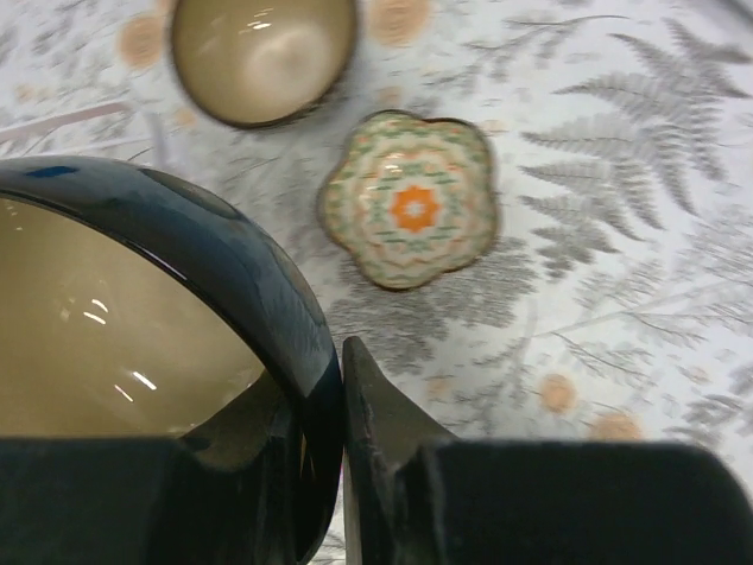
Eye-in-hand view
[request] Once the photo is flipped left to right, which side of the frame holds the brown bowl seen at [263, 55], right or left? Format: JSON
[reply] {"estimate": "right"}
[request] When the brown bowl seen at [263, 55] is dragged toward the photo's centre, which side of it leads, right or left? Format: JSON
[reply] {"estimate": "right"}
